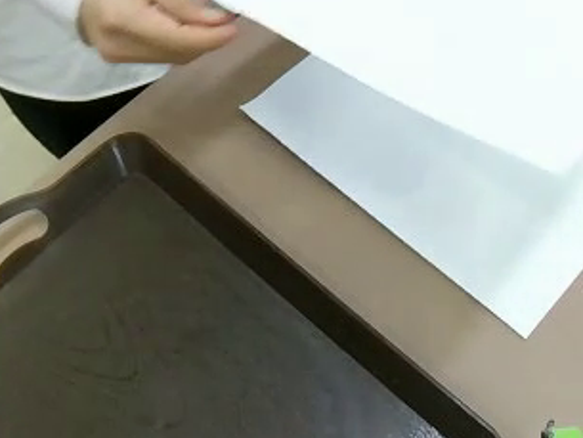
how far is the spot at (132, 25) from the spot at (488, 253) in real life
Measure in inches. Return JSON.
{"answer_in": 11.8}
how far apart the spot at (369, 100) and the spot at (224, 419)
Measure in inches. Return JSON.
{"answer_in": 11.4}
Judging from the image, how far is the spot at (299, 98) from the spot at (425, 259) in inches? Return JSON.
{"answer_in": 7.1}
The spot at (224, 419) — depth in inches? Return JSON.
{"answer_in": 17.8}
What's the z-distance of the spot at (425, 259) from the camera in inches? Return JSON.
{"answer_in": 19.7}
